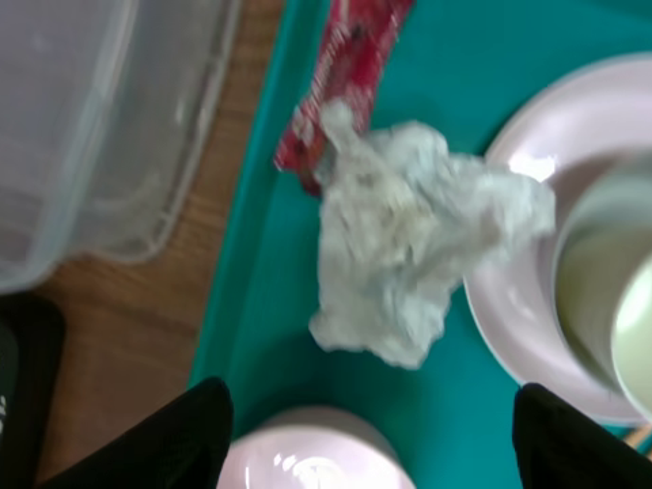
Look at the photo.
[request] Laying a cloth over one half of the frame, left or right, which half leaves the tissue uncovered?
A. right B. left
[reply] B. left
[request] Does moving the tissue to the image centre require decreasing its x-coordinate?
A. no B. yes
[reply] B. yes
